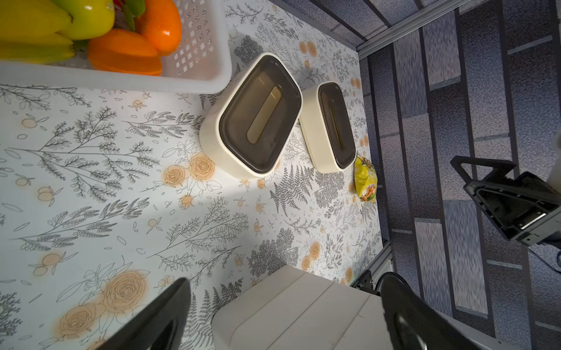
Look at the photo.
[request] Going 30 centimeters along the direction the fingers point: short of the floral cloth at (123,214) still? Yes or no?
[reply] No
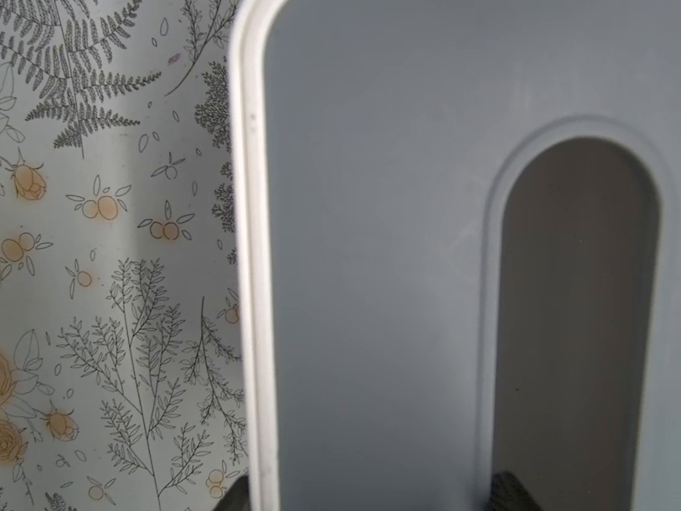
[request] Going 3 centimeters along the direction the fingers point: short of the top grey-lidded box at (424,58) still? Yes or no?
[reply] No
